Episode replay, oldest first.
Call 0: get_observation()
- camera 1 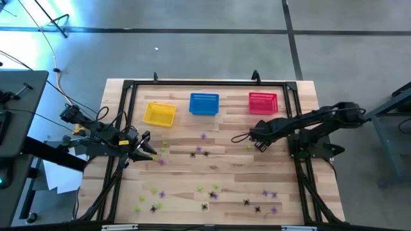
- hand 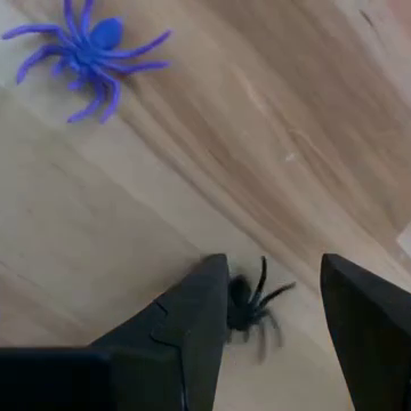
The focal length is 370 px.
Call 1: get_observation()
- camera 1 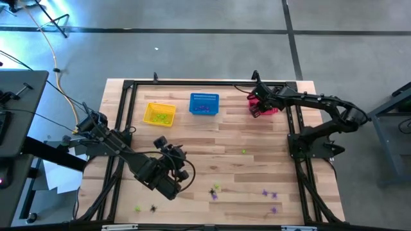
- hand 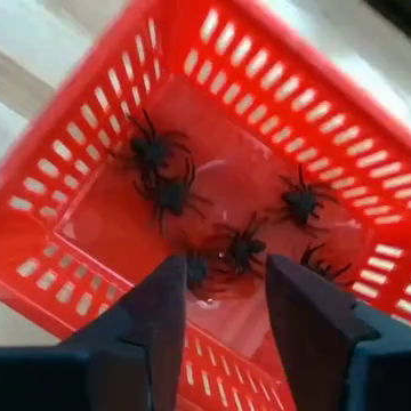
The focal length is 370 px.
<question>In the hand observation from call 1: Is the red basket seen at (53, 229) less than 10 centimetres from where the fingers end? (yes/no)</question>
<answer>yes</answer>
